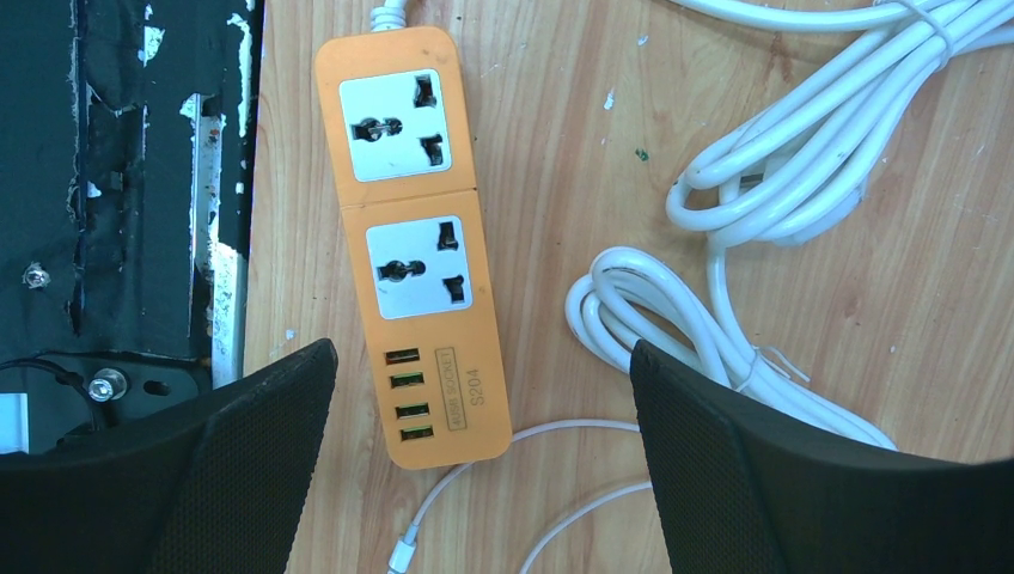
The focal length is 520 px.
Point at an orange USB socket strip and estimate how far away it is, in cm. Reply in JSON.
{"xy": [389, 72], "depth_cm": 17.1}
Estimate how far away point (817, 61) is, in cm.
20.5
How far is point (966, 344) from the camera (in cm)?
23.2
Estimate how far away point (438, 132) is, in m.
0.176
